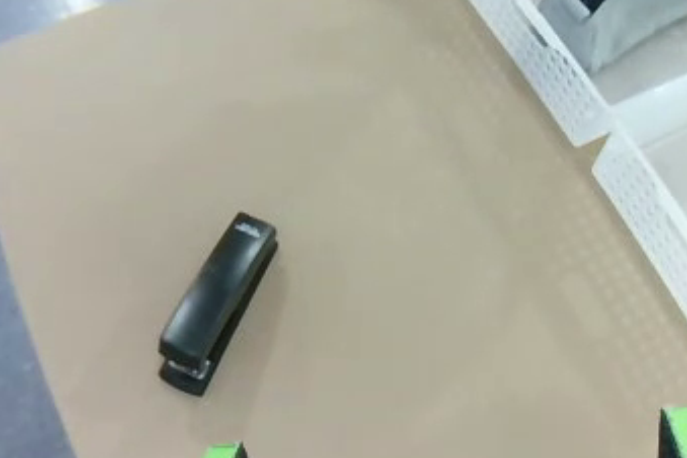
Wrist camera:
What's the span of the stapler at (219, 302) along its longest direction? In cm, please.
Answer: 12.0 cm
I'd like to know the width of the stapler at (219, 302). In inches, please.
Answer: 1.4 in
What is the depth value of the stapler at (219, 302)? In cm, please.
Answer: 43.4 cm
